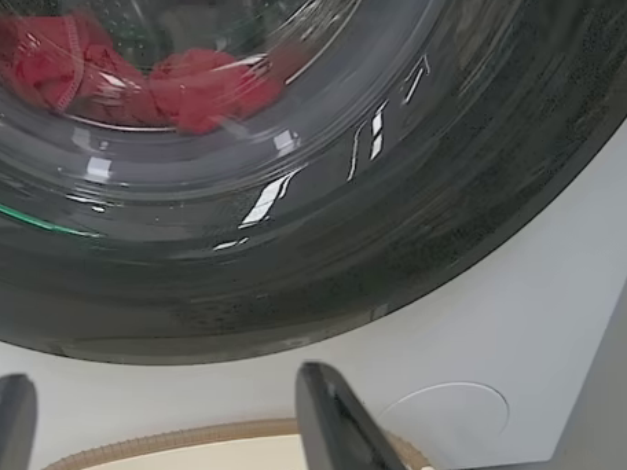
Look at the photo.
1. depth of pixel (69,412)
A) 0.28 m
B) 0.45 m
B)
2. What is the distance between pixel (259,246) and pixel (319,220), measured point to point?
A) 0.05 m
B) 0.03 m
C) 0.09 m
B)
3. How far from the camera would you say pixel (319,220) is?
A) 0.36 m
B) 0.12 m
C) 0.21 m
A)
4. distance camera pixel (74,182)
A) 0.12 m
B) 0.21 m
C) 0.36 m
C)
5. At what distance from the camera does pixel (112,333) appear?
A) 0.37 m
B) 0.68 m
A)
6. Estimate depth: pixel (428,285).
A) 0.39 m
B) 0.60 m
A)
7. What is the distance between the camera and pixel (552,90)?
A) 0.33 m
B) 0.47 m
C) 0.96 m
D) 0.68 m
A)
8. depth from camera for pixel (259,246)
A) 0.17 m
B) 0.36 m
B)
